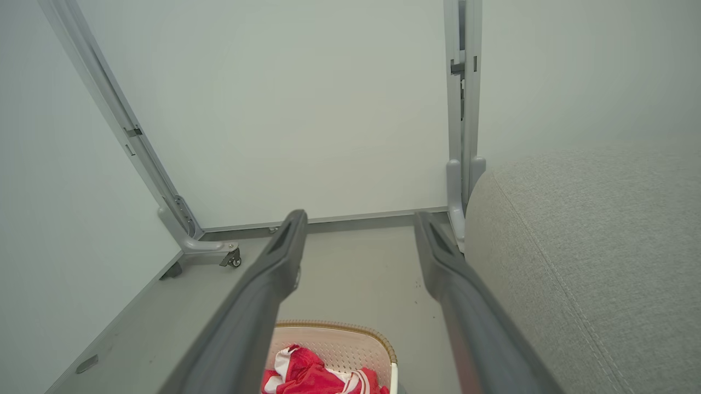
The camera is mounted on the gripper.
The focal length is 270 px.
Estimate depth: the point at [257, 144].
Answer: 84.0 centimetres.
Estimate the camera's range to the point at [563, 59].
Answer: 61.2 centimetres.
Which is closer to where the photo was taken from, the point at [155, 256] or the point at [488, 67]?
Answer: The point at [488, 67].
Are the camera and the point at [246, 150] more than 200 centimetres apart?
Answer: No.
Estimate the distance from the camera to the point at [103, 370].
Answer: 67.6 centimetres.
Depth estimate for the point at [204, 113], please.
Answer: 81.1 centimetres.
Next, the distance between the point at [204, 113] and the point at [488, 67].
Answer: 79.9 centimetres.
